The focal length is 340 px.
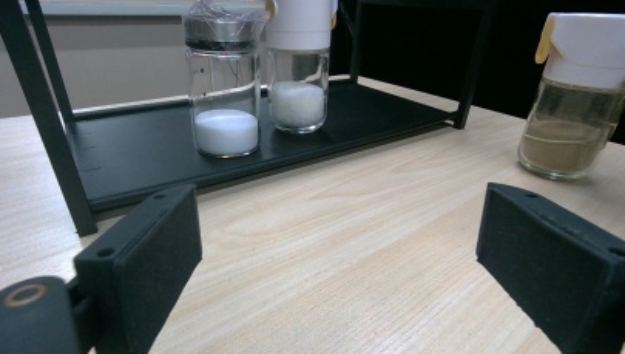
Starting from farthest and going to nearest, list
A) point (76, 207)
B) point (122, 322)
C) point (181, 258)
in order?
point (76, 207) → point (181, 258) → point (122, 322)

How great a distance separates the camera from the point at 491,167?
1.016ft

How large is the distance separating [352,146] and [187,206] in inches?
9.31

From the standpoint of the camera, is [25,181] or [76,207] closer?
[76,207]

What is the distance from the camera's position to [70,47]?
4.247ft

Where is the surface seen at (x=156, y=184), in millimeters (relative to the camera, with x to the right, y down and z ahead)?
(-106, 5, 227)

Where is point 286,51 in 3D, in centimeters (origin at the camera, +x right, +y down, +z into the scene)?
(-2.3, -10.8, 28.9)

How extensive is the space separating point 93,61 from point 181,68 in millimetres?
358

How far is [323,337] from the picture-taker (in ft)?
0.48

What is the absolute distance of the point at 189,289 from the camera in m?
0.17

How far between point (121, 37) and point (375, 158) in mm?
1481

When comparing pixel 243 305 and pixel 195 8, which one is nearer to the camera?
pixel 243 305

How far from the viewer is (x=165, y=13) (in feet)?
4.67

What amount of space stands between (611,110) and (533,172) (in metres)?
0.07

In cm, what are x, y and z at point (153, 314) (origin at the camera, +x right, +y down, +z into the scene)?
(-3.5, 3.1, 7.4)

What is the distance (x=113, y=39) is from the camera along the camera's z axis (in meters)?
1.37

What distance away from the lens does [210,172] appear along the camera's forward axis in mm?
248

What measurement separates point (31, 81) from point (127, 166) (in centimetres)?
10.6

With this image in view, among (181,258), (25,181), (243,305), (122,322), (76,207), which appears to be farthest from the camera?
(25,181)

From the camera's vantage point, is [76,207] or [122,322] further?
[76,207]

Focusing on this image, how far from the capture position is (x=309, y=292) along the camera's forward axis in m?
0.17

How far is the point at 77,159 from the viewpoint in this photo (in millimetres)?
264

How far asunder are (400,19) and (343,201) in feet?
3.42
